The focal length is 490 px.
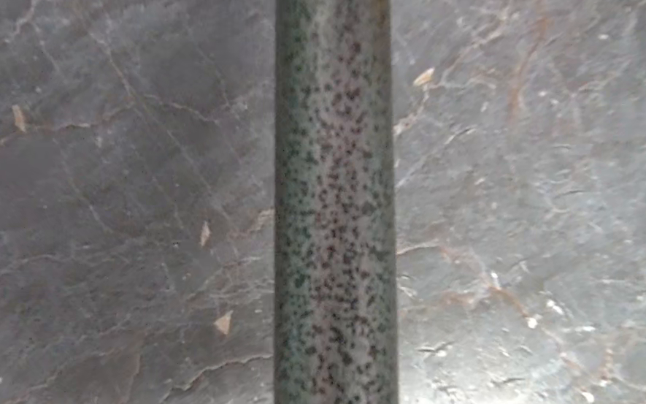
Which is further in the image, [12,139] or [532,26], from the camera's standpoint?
[532,26]

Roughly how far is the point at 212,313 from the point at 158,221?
2.8 centimetres

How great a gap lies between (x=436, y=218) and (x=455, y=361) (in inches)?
1.70

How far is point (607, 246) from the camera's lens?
16.0 centimetres

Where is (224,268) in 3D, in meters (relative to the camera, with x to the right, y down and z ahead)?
(-0.028, 0.018, 0.140)

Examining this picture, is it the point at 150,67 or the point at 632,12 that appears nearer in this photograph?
the point at 150,67

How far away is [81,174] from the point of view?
0.447 feet

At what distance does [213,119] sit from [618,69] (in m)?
0.128

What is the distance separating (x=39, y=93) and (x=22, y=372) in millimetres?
70

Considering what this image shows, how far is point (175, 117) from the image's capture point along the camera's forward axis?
141 mm

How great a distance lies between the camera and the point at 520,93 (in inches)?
6.18

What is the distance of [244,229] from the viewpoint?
0.466 ft

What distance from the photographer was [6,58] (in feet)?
0.444

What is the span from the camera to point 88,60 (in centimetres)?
13.8

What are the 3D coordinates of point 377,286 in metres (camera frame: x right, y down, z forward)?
(0.009, 0.013, 0.077)

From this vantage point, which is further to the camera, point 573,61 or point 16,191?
point 573,61

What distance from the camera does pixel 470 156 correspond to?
154 millimetres
